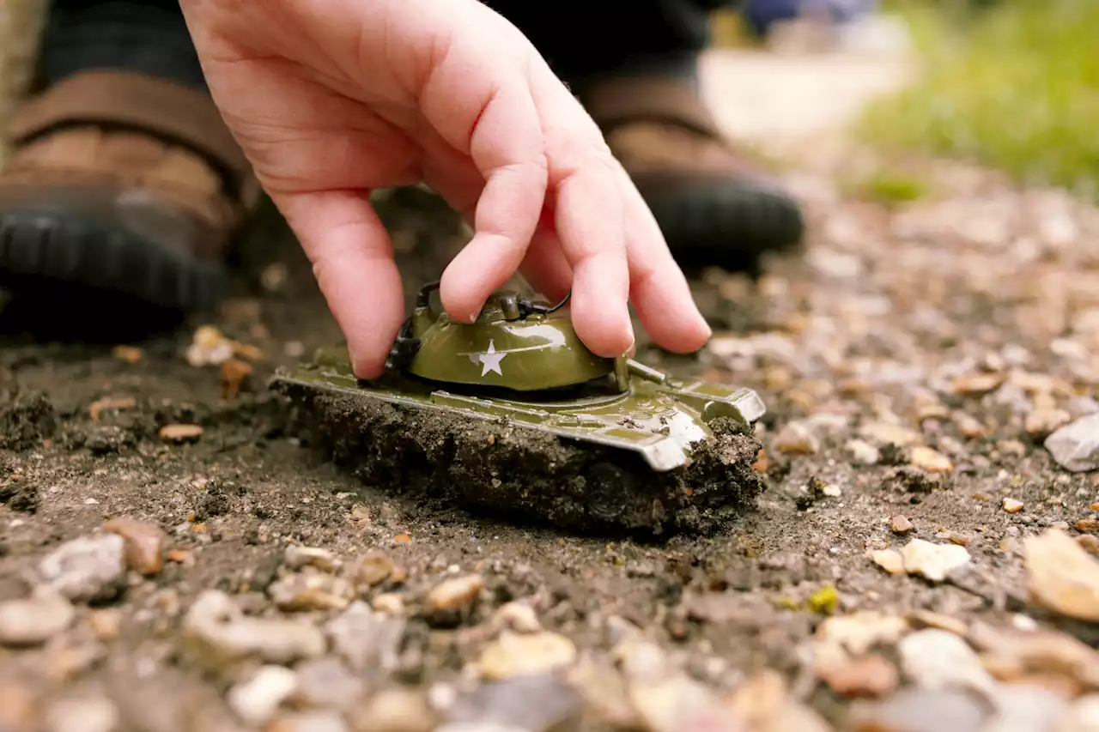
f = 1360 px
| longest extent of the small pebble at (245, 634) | 25 mm |
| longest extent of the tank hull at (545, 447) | 101 mm |
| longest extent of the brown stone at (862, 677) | 13 mm |
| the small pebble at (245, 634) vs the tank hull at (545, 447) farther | The tank hull |
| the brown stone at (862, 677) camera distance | 228 mm |
